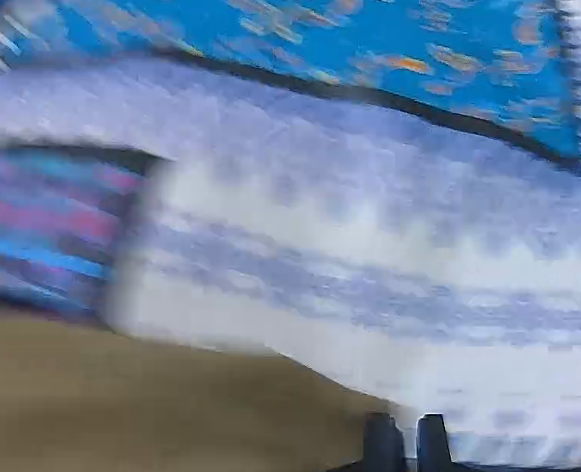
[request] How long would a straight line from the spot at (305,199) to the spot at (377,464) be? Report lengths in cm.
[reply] Best guess: 8.4 cm.
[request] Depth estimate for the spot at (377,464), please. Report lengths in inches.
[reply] Close to 3.7 in.
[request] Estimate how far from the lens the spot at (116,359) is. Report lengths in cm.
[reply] Roughly 12.8 cm.
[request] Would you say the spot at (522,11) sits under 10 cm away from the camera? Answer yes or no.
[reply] no
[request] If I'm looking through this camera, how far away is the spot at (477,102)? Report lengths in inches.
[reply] That's 7.0 in.
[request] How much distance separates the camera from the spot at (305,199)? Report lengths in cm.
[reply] 15.0 cm, roughly.
